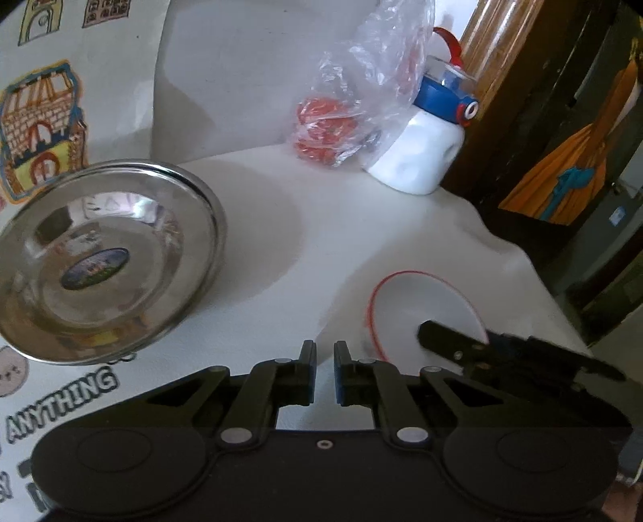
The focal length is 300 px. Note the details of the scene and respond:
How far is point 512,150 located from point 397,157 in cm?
38.5

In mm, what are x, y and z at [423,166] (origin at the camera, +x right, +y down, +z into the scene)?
(106, -118, 293)

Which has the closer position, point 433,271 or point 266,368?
point 266,368

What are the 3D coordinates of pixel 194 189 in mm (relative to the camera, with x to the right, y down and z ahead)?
(-89, -60, 187)

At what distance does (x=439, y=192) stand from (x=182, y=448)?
384 millimetres

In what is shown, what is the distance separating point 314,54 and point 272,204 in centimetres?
17.5

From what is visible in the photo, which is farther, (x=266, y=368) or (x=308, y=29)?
(x=308, y=29)

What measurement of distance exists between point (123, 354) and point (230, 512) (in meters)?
0.100

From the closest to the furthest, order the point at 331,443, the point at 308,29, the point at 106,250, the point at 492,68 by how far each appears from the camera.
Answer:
the point at 331,443 < the point at 106,250 < the point at 308,29 < the point at 492,68

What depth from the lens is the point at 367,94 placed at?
0.760ft

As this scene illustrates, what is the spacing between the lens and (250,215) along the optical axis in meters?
0.229

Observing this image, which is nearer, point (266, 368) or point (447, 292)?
point (266, 368)

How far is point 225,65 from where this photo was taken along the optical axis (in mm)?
205

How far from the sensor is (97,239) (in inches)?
6.20

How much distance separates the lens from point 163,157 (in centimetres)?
23.0

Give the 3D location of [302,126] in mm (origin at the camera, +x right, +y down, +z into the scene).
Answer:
(-22, -147, 269)

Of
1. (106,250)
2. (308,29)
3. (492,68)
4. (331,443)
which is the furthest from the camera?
(492,68)

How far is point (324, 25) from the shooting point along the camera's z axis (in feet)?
0.741

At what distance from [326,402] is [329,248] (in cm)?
11.8

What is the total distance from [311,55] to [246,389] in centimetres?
31.3

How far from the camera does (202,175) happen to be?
24.2 centimetres

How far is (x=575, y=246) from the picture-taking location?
1.063 meters

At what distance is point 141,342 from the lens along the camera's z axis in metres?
0.112
